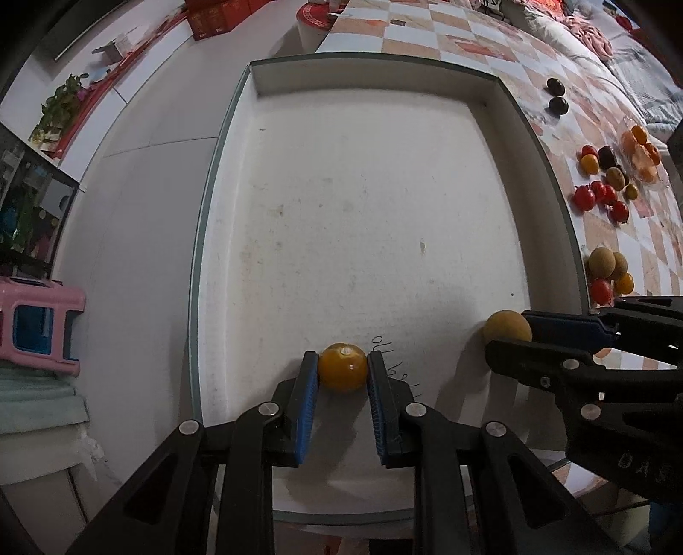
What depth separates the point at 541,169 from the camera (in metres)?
0.13

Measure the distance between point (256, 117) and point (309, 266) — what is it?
5.11 inches

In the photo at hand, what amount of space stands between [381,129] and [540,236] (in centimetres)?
13.3

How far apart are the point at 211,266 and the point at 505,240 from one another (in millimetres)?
170

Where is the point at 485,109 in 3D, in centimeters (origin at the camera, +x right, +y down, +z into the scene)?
(12.6, -16.3, 16.8)

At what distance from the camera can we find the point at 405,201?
5.74 inches

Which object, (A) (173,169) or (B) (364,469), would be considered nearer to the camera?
(B) (364,469)

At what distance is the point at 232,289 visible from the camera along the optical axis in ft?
0.44

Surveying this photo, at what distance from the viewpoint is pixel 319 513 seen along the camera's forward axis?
0.11 meters

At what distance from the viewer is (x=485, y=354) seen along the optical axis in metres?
0.12

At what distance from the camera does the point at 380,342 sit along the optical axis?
0.13 metres

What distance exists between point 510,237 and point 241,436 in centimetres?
17.6

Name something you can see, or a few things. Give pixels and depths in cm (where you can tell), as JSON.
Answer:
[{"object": "clear bag", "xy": [640, 147]}, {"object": "small orange fruit", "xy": [343, 366], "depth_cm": 11.0}, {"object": "shallow white tray", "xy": [222, 179], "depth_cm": 12.4}, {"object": "pink stool", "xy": [34, 324]}]

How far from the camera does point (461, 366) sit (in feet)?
0.42

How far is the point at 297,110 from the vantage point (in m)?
0.16

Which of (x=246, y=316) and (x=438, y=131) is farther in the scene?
(x=438, y=131)

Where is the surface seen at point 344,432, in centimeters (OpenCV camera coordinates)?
(0.0, 7.2, 12.2)
